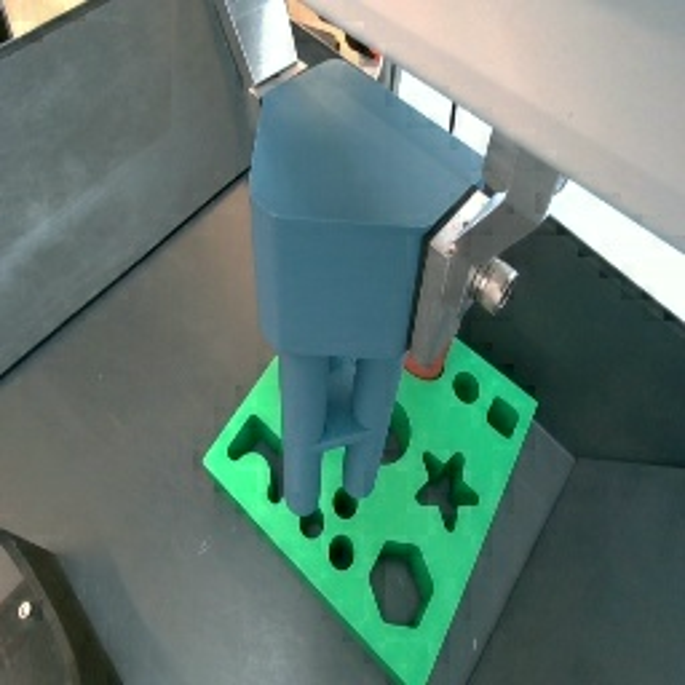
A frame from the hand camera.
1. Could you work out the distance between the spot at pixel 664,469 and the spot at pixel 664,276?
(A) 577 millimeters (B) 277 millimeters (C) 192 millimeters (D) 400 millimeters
B
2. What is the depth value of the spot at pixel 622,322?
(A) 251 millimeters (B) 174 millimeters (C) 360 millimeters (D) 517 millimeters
C
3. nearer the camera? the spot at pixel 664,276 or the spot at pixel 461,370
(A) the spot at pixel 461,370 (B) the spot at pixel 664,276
A
